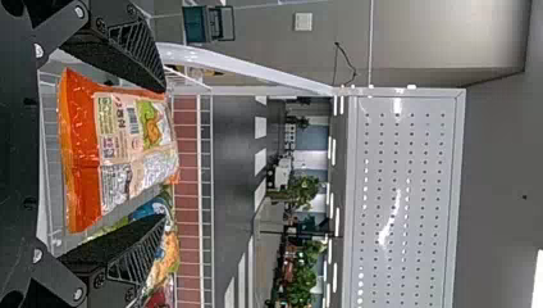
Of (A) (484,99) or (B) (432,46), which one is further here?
(A) (484,99)

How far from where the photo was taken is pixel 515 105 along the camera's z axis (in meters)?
1.967

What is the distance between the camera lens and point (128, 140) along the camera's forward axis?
12.93 inches

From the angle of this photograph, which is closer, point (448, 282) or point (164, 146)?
point (164, 146)

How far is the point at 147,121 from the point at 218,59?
6.10 inches

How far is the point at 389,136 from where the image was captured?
1.563 ft

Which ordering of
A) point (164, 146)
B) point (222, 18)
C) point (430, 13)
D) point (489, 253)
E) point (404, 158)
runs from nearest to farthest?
point (164, 146), point (404, 158), point (222, 18), point (430, 13), point (489, 253)

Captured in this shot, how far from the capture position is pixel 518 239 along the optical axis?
189.6 centimetres

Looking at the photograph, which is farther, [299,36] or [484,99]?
[484,99]

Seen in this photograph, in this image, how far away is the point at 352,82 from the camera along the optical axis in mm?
2112

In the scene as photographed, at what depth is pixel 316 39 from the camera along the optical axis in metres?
2.064

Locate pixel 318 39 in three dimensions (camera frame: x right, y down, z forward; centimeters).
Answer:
(34.8, -84.8, 206.4)

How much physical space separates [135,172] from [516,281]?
255.4cm

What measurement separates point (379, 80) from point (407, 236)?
2114mm

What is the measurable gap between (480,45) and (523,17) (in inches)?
11.72

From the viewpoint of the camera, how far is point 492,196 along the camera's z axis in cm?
215.2

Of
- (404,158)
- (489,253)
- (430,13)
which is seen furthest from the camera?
(489,253)

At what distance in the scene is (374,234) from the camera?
1.612 feet

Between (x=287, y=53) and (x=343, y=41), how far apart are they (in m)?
0.423

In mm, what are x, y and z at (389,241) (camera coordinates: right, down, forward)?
(211, 159, 492)

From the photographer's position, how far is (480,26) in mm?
1893

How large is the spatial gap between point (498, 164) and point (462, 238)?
2.578 ft

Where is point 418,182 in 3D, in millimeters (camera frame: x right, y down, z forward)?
(254, 52, 479)
